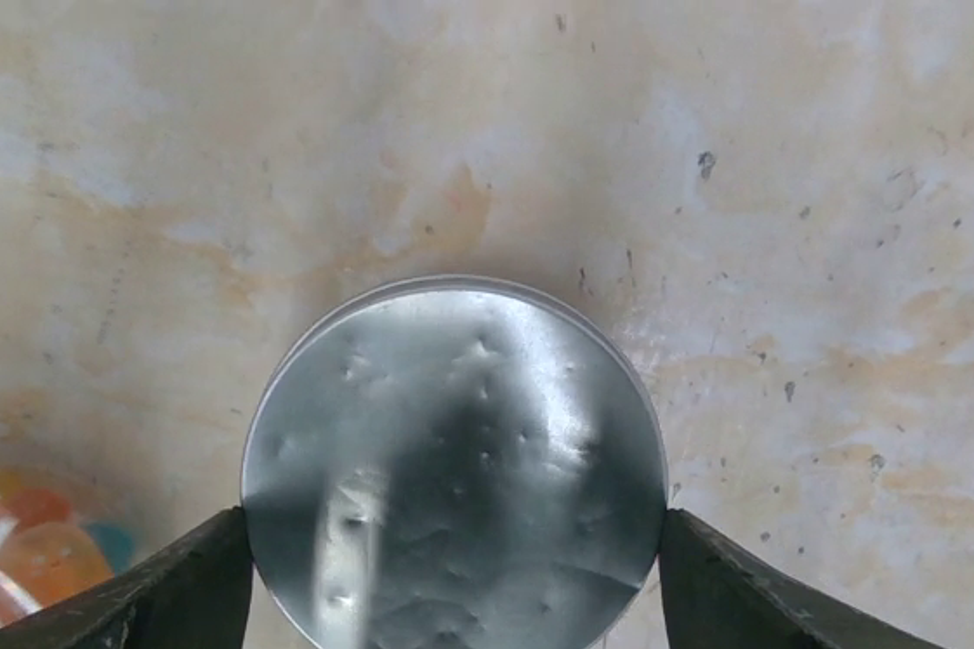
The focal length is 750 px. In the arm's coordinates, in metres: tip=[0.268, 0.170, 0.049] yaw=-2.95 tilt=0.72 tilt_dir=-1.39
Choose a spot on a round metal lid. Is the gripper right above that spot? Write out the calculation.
Round metal lid: pixel (455, 478)
Going straight down, the gripper lands at: (459, 525)
Gap right in the picture ≈ -0.001 m
Gap up in the picture ≈ 0.012 m
Picture right, in the arm's axes = (cos(yaw), sin(yaw)) = (cos(-2.95), sin(-2.95)) = (-0.982, -0.190)
Picture up, in the arm's axes = (-sin(yaw), cos(yaw)) = (0.190, -0.982)
Move = gap right × picture right + gap up × picture up = -0.001 × (-0.982, -0.190) + 0.012 × (0.190, -0.982) = (0.003, -0.012) m
New position = tip + move = (0.268, 0.170) + (0.003, -0.012) = (0.271, 0.158) m
Distance to move = √(0.003² + (-0.012)²) = 0.012 m
Lined up (within 0.02 m)? 0.012 < 0.02, so yes
